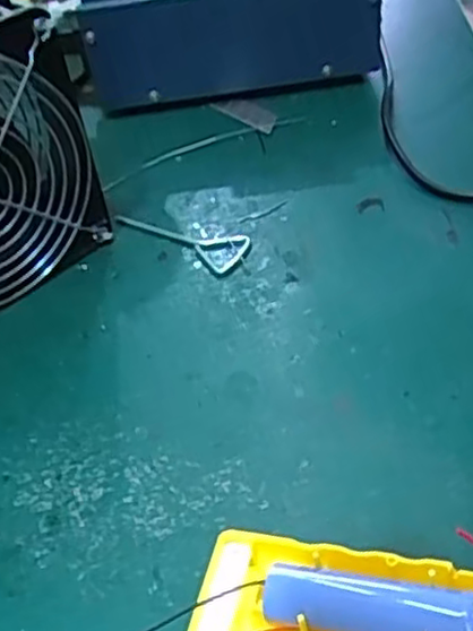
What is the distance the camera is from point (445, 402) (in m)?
0.310

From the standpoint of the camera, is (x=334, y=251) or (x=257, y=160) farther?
(x=257, y=160)

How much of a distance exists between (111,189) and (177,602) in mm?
251

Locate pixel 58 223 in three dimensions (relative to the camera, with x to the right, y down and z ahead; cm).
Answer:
(-8.5, -4.4, 37.6)

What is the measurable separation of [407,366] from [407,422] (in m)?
0.029

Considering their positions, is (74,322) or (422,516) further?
(74,322)

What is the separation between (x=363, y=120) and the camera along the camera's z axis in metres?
0.458

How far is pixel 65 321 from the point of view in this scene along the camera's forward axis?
369 mm

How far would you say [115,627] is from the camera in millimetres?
257

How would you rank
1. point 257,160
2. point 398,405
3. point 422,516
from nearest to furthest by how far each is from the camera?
1. point 422,516
2. point 398,405
3. point 257,160

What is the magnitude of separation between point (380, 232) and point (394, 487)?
155mm

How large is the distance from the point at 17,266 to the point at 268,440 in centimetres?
15.4

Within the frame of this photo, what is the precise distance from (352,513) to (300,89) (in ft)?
1.001

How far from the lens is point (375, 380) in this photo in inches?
12.70

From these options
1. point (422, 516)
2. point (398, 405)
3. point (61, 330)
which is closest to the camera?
point (422, 516)

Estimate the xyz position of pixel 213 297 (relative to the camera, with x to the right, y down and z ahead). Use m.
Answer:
(-0.011, -0.008, 0.368)

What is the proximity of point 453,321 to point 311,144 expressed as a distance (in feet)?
0.528

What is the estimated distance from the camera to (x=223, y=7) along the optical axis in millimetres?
466

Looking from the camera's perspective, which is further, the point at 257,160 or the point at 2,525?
the point at 257,160

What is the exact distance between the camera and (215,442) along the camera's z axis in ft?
1.010

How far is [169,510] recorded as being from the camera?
0.942 feet

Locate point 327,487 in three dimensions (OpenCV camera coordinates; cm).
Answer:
(3.5, 6.6, 28.6)

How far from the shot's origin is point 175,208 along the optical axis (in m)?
0.422
